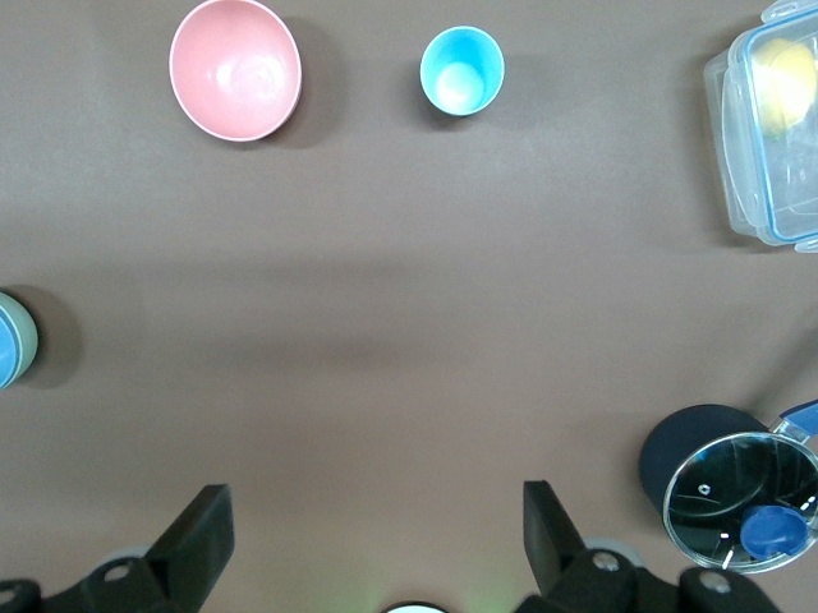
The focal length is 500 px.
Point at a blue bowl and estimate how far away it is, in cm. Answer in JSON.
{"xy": [462, 64], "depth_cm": 51.3}
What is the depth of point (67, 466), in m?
0.676
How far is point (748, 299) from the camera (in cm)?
55.5
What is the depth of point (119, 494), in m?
0.681
